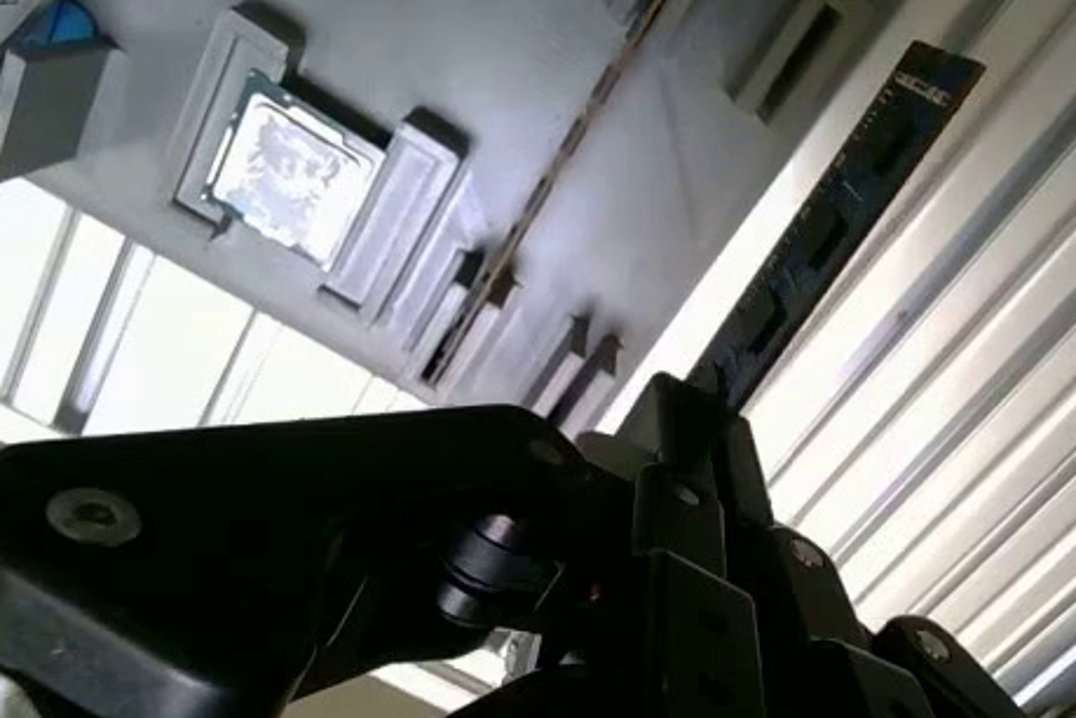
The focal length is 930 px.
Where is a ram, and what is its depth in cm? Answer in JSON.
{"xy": [842, 210], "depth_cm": 14.5}
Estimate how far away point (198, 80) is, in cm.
22.9
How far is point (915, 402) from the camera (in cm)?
29.0
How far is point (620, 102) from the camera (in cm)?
24.0
